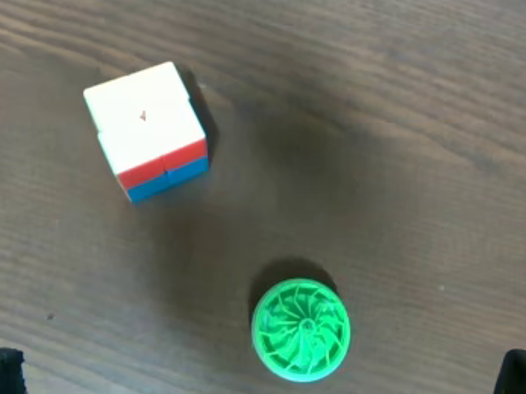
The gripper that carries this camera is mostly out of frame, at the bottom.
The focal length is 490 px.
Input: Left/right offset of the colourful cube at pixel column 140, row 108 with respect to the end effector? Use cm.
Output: left: 5.7 cm
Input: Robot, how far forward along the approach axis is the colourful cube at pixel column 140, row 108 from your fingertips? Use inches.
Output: ~6.8 in
